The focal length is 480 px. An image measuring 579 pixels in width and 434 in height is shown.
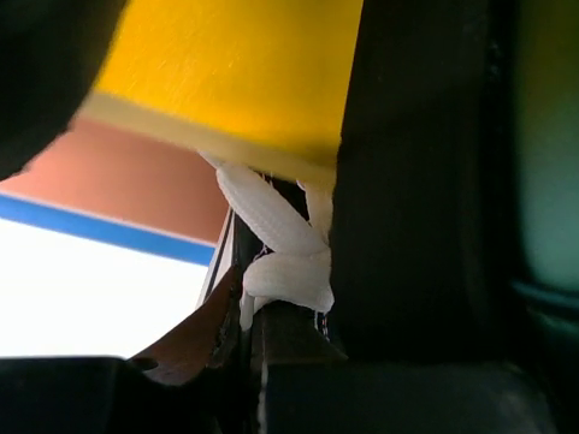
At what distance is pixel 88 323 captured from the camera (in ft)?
1.01

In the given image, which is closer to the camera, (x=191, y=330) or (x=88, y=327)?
(x=191, y=330)

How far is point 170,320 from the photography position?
33.2 centimetres

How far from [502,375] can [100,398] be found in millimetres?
28

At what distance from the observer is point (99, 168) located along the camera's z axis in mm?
193

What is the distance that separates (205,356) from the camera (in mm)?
77

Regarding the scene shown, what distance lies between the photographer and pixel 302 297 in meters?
0.11

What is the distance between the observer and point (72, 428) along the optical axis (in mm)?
31

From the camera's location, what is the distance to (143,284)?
32.7 centimetres

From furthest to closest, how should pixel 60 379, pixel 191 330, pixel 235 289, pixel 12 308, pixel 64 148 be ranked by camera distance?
pixel 12 308 → pixel 64 148 → pixel 235 289 → pixel 191 330 → pixel 60 379

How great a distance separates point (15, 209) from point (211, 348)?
0.27m

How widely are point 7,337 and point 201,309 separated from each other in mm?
250

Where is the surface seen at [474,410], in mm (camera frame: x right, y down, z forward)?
(12, 13, 32)

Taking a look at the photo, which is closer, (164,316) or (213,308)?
(213,308)

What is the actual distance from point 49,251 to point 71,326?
0.167 ft

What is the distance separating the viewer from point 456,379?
0.110 feet

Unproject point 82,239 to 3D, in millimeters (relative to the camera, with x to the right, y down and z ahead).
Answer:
(-139, 15, 314)

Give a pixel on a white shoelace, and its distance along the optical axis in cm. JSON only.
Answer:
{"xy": [279, 235], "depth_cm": 11.5}
